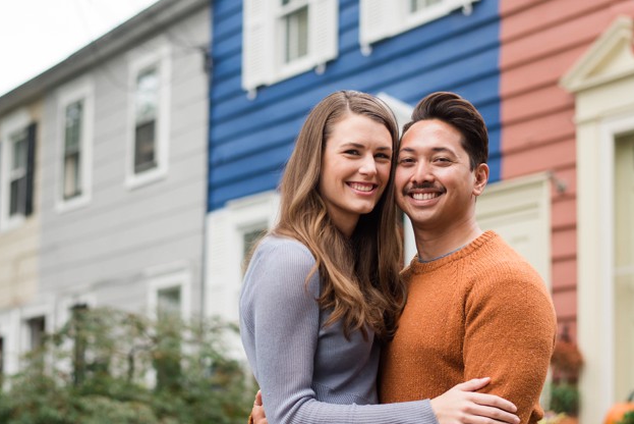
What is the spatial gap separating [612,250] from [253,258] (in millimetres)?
6270

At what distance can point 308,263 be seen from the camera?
255cm

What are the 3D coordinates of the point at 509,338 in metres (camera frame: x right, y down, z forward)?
(0.42, 0.27, 2.36)

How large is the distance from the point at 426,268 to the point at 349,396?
0.38 meters

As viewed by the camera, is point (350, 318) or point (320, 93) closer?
point (350, 318)

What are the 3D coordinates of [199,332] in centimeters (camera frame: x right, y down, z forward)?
(-93, 96, 854)

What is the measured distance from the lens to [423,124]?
8.82 feet

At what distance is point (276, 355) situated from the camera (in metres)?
2.50

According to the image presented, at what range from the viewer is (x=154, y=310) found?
904 cm

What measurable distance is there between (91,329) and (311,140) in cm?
574

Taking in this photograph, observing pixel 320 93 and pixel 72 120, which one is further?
pixel 72 120

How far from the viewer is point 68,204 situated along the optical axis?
50.9 feet

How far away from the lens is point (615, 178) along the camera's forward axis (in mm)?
8650

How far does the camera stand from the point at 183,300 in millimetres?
13002

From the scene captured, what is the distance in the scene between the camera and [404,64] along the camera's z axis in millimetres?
10336

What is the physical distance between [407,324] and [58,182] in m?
13.9

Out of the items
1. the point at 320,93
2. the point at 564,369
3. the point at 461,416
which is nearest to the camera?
the point at 461,416

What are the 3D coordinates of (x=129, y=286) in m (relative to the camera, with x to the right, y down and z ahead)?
(-2.46, 0.98, 14.07)

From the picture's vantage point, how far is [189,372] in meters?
8.16

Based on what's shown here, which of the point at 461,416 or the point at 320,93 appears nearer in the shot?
the point at 461,416

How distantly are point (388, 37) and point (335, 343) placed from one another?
8255 mm

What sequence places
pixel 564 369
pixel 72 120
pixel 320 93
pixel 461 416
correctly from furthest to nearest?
pixel 72 120
pixel 320 93
pixel 564 369
pixel 461 416

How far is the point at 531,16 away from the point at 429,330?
710cm
